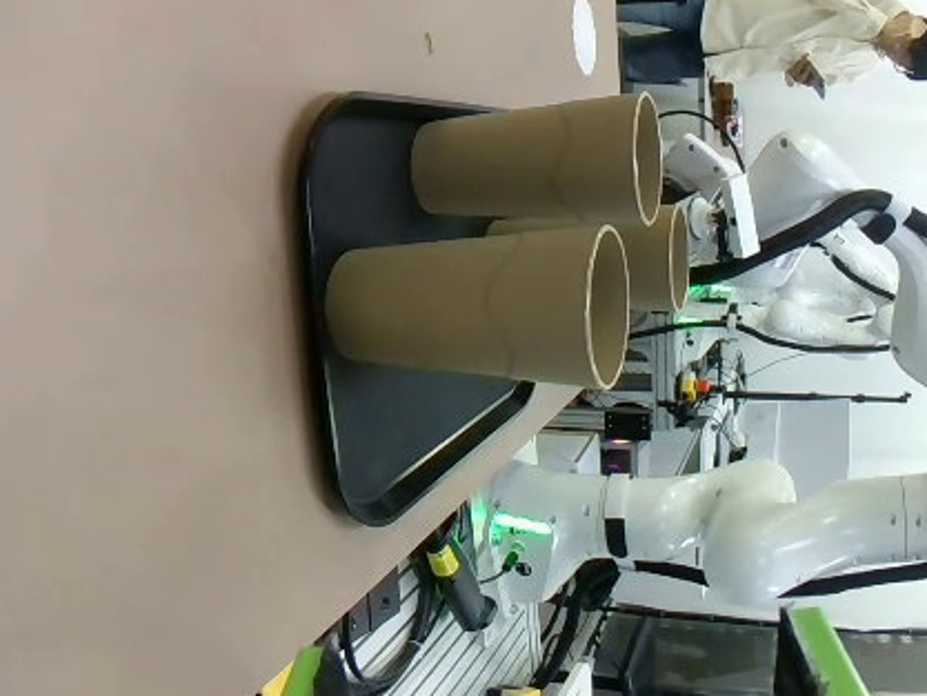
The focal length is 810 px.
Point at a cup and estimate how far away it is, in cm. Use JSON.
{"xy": [576, 161], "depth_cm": 47.6}
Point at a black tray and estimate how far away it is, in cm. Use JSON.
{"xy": [394, 428], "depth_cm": 53.5}
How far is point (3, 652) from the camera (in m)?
0.230
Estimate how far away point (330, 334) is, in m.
0.446
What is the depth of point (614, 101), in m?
0.482
